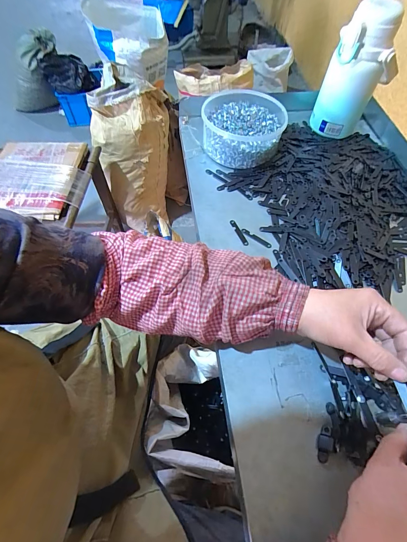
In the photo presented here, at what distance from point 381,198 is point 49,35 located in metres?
2.090

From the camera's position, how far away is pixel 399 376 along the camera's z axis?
0.262 meters

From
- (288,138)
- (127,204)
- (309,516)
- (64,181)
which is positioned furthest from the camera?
(127,204)

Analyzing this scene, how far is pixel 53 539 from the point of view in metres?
0.243

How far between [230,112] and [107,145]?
0.750m

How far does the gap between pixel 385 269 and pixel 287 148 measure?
0.291 meters

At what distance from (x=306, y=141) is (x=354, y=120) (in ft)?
0.400

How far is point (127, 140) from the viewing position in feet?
3.633

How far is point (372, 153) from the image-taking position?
55.2 centimetres

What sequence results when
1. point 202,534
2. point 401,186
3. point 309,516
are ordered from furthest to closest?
point 401,186 > point 202,534 > point 309,516

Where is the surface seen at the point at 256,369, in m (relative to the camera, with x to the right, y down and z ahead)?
(0.062, 0.115, 0.333)

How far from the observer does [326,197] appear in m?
0.461

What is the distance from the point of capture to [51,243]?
279mm

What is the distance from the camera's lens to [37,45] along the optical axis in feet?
5.380

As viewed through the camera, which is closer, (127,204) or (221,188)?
(221,188)

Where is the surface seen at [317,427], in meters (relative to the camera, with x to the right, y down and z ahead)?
(0.121, 0.166, 0.303)

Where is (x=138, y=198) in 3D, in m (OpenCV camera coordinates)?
(-0.294, -0.330, 1.294)

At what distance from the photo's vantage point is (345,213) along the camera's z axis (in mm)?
442

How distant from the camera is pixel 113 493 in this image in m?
0.417

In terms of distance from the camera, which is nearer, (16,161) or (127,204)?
(16,161)

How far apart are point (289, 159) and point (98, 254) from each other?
396 millimetres

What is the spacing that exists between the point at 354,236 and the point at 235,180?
214 millimetres

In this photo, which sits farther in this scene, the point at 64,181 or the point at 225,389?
the point at 64,181
